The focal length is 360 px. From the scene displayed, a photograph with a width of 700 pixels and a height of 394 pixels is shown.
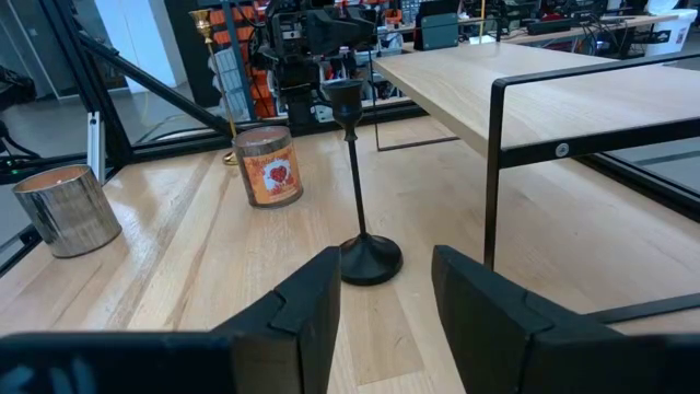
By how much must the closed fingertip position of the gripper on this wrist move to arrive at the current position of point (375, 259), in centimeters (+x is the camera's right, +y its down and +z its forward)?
(1.2, 3.8, 21.2)

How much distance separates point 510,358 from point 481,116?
19.4cm

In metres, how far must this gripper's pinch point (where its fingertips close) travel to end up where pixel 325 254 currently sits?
0.022

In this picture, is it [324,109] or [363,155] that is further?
[324,109]

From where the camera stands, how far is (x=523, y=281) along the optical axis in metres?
0.294

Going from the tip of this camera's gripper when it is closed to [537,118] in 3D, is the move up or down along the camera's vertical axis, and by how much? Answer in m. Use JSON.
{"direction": "up", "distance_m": 0.066}

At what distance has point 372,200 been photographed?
448 millimetres

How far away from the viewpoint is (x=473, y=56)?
45.9 cm

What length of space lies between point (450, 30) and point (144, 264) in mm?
2198

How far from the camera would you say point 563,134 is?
7.35 inches

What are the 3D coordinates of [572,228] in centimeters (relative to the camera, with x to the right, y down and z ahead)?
(22.1, 3.0, 34.8)

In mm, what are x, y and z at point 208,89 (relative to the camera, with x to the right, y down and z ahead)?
(-1644, -1250, 4026)

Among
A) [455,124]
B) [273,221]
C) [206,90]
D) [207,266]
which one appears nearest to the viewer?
[455,124]

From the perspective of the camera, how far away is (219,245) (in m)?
0.400

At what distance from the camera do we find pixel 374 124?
0.726m

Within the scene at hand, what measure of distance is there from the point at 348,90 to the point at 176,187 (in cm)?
42.2

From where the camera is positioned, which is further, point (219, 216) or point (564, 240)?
point (219, 216)

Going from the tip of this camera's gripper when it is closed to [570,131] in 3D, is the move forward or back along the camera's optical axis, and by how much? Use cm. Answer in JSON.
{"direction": "forward", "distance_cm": 7.9}

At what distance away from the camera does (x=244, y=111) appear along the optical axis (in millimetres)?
2837

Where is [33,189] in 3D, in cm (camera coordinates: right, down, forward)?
(-35.7, -0.9, 39.1)

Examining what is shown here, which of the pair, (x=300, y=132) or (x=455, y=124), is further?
(x=300, y=132)

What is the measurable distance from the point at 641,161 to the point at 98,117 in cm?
84.4

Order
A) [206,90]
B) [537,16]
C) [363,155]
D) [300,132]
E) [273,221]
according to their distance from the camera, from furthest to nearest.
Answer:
[206,90] → [537,16] → [300,132] → [363,155] → [273,221]

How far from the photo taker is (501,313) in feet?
0.215

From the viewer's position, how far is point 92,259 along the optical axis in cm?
40.5

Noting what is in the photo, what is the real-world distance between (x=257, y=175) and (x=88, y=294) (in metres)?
0.213

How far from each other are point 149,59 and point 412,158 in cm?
460.0
